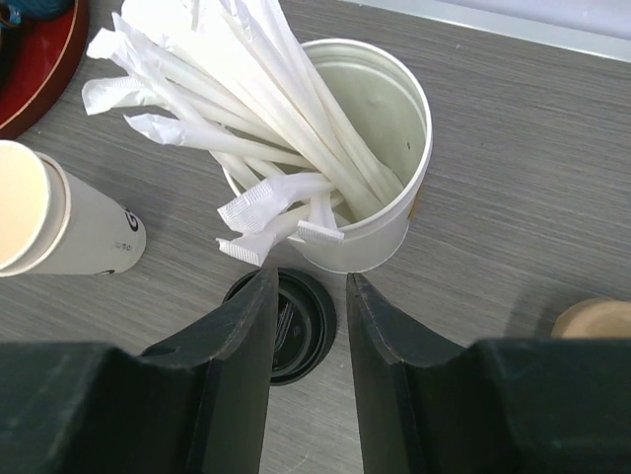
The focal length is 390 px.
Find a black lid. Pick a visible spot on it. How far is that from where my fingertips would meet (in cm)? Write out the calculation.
Where the fingertips would meet: at (309, 283), depth: about 14.9 cm
Black lid: at (308, 318), depth: about 27.4 cm
Ahead = object depth - fingertip depth = 27.4 - 14.9 = 12.5 cm
Right of the fingertips: about -0.4 cm
Down from the fingertips: about 4.0 cm
Straight-line distance = sqrt(ahead^2 + right^2 + down^2) = sqrt(12.5^2 + (-0.4)^2 + 4.0^2) = 13.1 cm
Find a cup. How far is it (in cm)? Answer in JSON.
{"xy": [62, 227], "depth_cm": 24.9}
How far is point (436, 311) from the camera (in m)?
0.308
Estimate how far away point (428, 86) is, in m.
0.347
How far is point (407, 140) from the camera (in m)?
0.250
